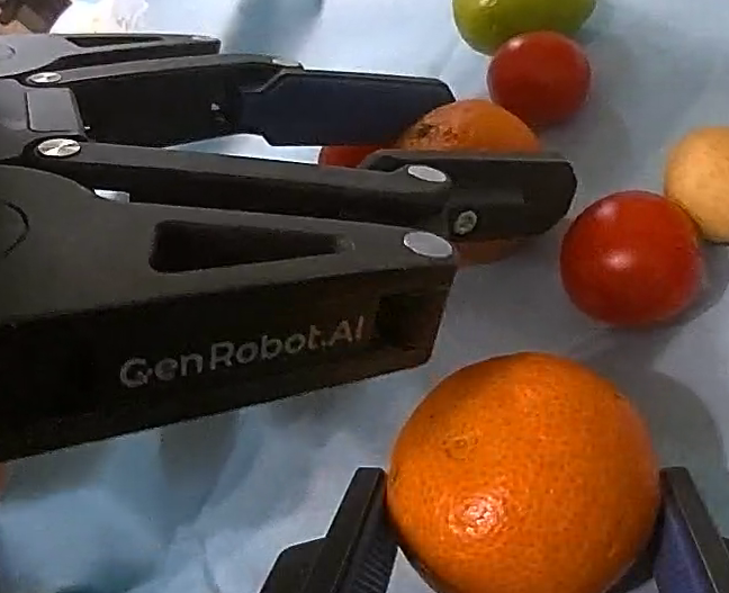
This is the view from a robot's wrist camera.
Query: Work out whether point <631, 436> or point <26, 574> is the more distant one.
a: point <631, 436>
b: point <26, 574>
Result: b
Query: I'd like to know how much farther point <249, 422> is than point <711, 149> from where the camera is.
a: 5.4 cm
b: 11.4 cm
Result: a
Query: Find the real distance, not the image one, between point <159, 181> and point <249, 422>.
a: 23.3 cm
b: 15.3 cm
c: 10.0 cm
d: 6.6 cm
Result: c
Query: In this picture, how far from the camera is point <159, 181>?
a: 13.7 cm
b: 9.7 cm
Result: b
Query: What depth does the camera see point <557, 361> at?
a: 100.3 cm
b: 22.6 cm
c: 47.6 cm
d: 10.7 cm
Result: d
